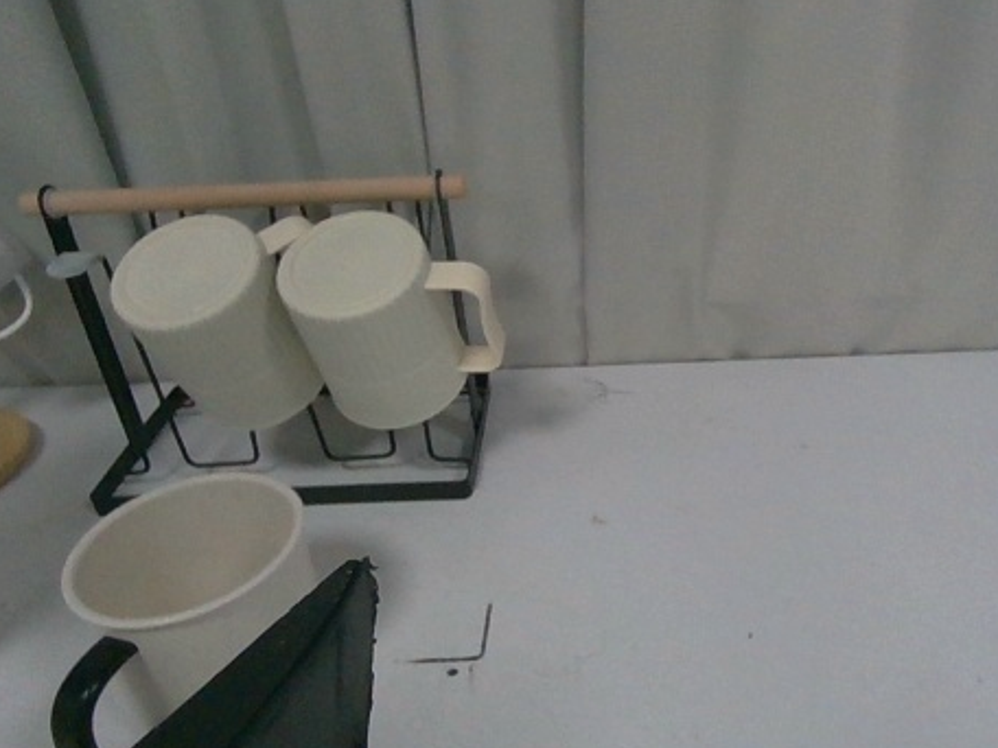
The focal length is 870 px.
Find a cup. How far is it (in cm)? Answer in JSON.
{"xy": [364, 291], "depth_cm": 41.9}
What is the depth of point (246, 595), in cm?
33.8
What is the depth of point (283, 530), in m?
0.387
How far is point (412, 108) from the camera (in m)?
0.509
